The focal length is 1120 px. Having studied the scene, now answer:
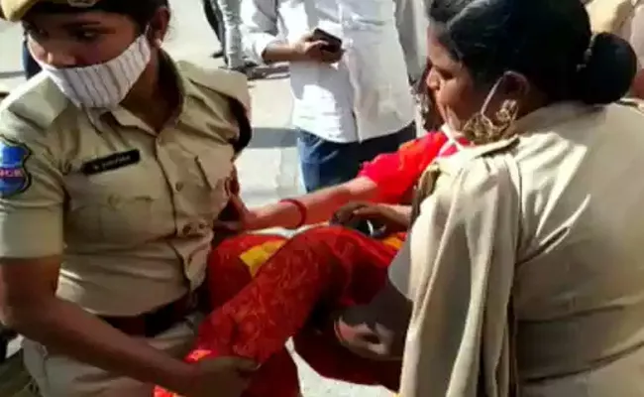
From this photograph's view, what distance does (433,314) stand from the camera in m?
1.53

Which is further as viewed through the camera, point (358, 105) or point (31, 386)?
point (358, 105)

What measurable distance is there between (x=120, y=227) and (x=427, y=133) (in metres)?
0.64

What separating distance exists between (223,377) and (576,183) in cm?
60

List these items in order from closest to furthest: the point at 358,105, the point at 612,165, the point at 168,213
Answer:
the point at 612,165, the point at 168,213, the point at 358,105

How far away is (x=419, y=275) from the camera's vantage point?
1.56 metres

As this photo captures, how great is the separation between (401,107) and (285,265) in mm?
1152

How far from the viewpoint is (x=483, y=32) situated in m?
1.48

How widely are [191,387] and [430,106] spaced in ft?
1.83

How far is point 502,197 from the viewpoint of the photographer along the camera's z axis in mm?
1453

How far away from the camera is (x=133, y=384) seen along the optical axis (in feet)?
5.96

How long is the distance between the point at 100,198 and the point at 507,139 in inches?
23.8

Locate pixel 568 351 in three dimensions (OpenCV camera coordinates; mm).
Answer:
(340, 211, 1544)

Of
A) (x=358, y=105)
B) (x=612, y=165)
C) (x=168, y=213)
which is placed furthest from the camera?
(x=358, y=105)

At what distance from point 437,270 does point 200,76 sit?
60 centimetres

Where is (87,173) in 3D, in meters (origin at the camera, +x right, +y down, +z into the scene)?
(-0.35, -0.04, 1.65)

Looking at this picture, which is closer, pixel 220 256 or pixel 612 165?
pixel 612 165

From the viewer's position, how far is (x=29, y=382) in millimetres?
1841

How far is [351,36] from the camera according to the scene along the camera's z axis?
2695 millimetres

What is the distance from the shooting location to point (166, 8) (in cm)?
175

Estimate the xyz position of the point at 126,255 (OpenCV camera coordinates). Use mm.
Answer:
(-307, 90, 1757)

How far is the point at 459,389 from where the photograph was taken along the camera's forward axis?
5.02 ft
